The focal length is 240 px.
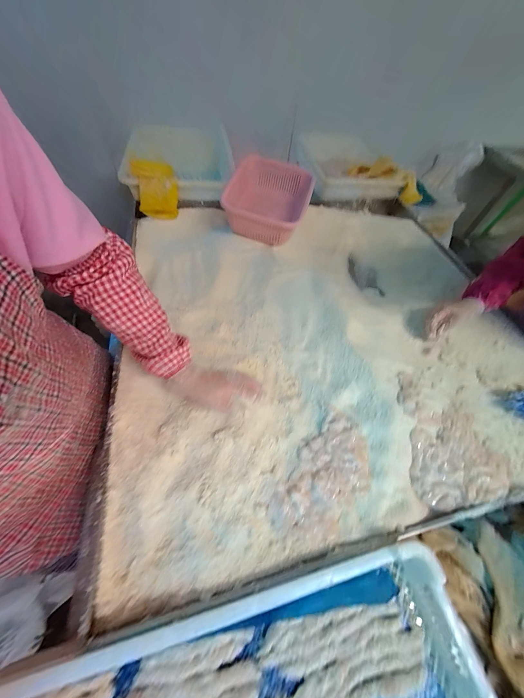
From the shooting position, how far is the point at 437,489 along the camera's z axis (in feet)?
1.28

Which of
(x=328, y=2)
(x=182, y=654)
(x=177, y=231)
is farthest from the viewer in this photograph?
(x=177, y=231)

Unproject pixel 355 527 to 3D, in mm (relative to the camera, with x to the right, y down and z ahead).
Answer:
(137, 263, 355)

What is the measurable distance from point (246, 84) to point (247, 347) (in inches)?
28.80

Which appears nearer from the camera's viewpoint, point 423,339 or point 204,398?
point 204,398

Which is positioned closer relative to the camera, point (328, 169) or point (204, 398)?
point (204, 398)

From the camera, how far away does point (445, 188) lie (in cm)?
88.4

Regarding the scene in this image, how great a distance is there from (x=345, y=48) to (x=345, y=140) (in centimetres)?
28.5

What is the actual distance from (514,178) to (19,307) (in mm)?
1327

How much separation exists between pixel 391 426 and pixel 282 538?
0.26 meters

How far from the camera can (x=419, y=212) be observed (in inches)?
33.71

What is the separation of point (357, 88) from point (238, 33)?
35.2 cm

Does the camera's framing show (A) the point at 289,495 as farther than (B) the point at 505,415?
No

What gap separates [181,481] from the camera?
37.0 centimetres

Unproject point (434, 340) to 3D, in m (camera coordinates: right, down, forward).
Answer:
(0.388, -0.020, 0.543)

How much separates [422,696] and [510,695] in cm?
13.8

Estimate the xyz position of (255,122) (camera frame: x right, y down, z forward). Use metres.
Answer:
(-0.021, -0.713, 0.758)

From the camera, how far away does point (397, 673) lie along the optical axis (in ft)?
0.91

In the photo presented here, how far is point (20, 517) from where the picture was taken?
34.2cm

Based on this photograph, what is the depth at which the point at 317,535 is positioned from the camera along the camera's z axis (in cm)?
34.9

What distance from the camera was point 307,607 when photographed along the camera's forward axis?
28.2 centimetres

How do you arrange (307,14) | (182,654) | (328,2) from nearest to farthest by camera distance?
1. (182,654)
2. (328,2)
3. (307,14)

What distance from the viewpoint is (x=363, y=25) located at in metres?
0.30
